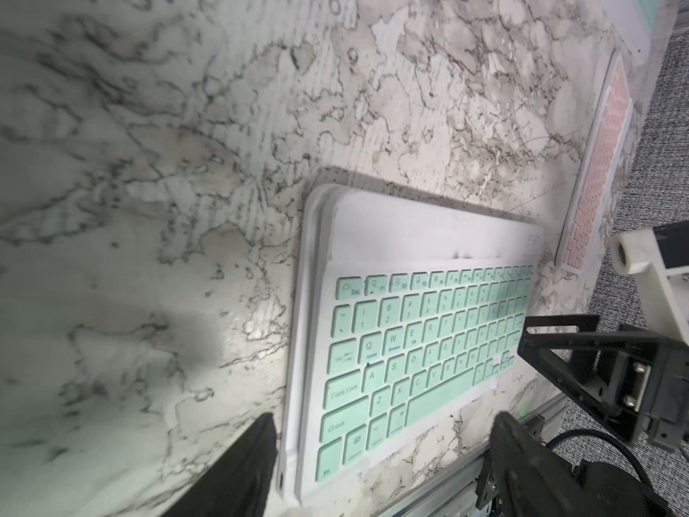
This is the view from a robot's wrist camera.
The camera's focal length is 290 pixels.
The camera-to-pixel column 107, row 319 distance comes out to 94 mm.
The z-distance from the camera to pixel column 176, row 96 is 92 mm.
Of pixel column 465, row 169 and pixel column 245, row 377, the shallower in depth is pixel column 245, row 377.
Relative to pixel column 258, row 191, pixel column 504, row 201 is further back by 110 mm.
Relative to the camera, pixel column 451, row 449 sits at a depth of 258 mm.
